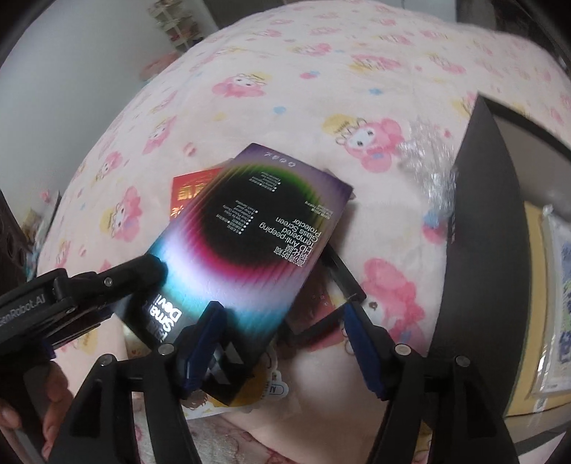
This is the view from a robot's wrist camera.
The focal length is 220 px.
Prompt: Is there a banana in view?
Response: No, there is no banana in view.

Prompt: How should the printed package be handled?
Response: Grip it gently by its edges so it doesn't get bent or crushed.

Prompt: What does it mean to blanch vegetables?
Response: Boil briefly, then chill in ice water

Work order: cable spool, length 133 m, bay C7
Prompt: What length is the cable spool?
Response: 133 m

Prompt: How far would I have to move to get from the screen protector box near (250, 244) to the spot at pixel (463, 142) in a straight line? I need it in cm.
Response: The screen protector box near (250, 244) and the spot at pixel (463, 142) sit about 20.9 cm from each other.

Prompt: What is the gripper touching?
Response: A black package with a rainbow-coloured design

